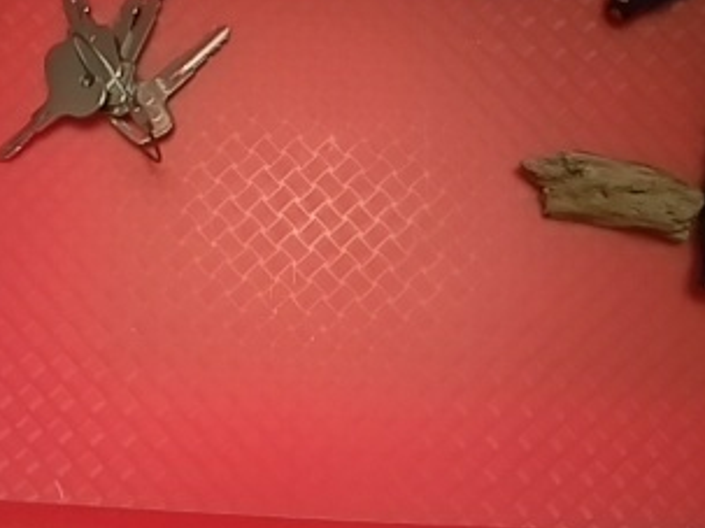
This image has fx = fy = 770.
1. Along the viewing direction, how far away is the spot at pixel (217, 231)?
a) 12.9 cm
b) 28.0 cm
b) 28.0 cm
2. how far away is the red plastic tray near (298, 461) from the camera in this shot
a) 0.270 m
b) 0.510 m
a) 0.270 m
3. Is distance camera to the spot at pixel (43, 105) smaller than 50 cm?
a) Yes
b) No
a) Yes
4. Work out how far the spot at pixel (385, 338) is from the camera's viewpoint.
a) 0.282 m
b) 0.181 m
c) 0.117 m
a) 0.282 m
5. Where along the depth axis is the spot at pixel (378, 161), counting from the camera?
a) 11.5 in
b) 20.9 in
a) 11.5 in
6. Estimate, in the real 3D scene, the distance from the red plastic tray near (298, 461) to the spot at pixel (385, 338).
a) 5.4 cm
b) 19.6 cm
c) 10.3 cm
a) 5.4 cm
